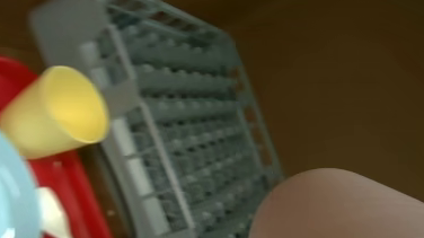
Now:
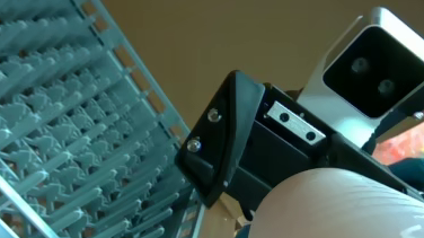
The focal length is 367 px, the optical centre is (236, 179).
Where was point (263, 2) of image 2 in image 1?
[374, 95]
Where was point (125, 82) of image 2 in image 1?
[246, 134]
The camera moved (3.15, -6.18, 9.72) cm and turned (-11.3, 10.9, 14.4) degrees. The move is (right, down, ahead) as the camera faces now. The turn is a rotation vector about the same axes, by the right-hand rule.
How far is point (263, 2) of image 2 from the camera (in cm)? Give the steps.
Same point in image 1: (374, 95)
Lens distortion: small
Corrected for the turn = (374, 95) rotated by (11.3, -10.9, -14.4) degrees = (272, -4)
Parallax in x = 272 - 263 = 9 px, too small to triangulate
Depth by eye: about 81.5 cm
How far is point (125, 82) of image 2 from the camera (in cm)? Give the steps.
Same point in image 1: (246, 134)
Lens distortion: small
Corrected for the turn = (246, 134) rotated by (11.3, -10.9, -14.4) degrees = (153, 65)
Parallax in x = 153 - 125 = 28 px
Pixels from centre = 153 - 236 = -83 px
Depth = (focal length * move right - pixels from centre * move ahead) / parallax = (367 * 3.15 - (-83) * 9.72) / 28 = (1156.05 - (-806.76)) / 28 = 1962.81 / 28 = 70.1 cm
